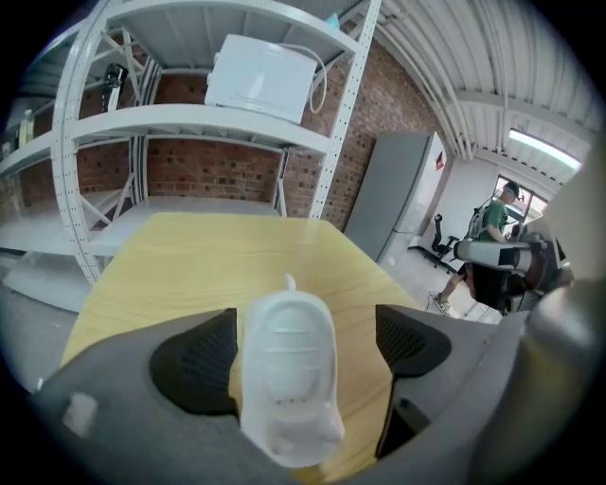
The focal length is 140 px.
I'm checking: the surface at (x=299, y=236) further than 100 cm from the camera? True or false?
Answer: false
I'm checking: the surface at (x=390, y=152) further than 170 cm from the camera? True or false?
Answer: false
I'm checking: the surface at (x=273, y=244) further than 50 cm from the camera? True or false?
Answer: false
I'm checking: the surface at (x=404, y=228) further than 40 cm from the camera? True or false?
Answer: true
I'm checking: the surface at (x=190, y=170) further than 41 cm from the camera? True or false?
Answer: true
